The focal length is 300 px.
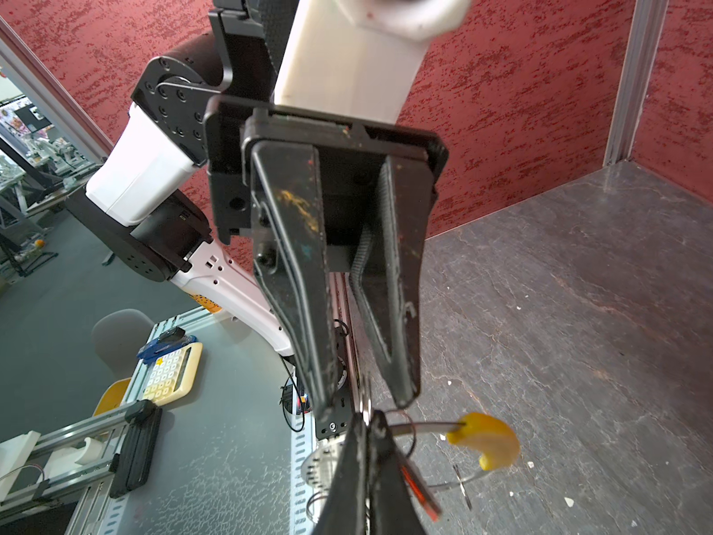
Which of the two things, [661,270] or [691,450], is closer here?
[691,450]

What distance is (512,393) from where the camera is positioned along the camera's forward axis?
0.459 meters

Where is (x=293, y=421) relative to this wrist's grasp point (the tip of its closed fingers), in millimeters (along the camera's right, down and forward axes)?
(-114, 212, 457)

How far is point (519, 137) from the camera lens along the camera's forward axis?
665 mm

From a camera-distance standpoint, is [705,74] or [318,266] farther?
[705,74]

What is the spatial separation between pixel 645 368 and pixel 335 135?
544 mm

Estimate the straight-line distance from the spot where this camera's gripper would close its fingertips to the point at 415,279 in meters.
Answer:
0.049

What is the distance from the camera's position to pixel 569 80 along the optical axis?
23.72 inches

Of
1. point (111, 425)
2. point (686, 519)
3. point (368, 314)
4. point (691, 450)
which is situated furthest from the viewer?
point (111, 425)

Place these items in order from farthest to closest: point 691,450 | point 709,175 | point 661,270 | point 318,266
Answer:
point 709,175
point 661,270
point 691,450
point 318,266

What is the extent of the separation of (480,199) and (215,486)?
0.789 meters

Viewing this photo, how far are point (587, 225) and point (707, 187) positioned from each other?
0.211 meters

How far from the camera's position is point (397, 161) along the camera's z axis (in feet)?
0.387

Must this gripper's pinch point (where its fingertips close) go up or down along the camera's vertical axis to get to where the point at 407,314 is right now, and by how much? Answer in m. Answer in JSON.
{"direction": "up", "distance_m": 0.034}

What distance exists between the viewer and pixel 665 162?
2.024 ft

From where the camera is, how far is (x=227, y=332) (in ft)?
2.528

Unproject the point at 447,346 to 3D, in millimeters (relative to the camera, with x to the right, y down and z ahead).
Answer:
(164, 133, 543)

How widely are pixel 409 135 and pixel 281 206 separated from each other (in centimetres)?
7.2

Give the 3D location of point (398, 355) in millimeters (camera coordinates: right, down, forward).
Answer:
(13, 26, 97)

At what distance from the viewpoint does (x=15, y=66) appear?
464mm

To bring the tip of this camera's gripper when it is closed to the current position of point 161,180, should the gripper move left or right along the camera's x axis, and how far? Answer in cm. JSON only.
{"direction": "left", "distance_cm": 17.4}

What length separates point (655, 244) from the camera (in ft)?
1.730

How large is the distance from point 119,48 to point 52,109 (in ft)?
0.496

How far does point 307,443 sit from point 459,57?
2.310 ft

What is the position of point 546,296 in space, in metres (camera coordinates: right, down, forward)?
(0.343, 0.049, 0.536)

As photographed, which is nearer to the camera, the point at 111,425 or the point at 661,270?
the point at 661,270

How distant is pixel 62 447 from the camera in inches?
27.64
